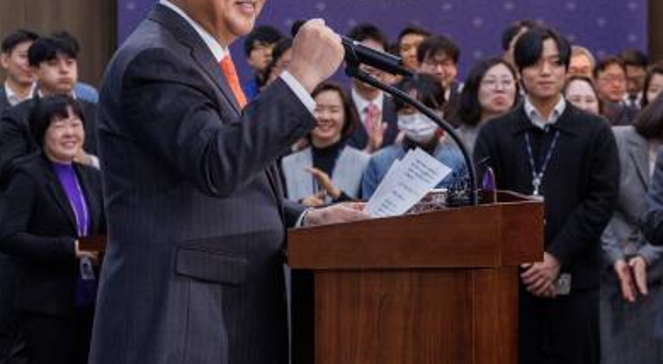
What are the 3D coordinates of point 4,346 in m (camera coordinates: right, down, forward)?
(-1.33, 0.67, 11.31)

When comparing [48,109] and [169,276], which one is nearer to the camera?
[169,276]

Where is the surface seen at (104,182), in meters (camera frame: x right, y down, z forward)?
(-0.43, 0.00, 5.21)

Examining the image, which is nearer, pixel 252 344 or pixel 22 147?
pixel 252 344

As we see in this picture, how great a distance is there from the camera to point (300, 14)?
682 inches

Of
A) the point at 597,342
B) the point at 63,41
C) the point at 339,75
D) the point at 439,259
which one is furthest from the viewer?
the point at 339,75

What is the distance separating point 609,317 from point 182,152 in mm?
6095

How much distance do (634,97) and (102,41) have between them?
407 cm

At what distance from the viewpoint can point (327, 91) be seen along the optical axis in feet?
37.6

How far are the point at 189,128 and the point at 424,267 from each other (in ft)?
1.56

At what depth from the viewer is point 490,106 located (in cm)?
1083

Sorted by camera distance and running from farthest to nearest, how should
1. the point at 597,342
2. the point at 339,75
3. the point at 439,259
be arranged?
the point at 339,75
the point at 597,342
the point at 439,259

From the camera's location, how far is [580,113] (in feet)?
32.2

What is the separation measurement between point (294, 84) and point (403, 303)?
16.8 inches

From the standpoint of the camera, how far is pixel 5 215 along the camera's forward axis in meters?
9.61

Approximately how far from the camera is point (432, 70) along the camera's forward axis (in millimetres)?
12678

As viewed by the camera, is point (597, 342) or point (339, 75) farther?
point (339, 75)

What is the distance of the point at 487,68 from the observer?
429 inches

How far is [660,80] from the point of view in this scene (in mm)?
13488

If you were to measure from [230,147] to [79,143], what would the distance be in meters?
5.07

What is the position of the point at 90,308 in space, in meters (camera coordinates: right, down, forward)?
(-0.80, 0.42, 9.24)

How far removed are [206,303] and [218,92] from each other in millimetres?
388

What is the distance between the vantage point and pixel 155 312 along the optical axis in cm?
496
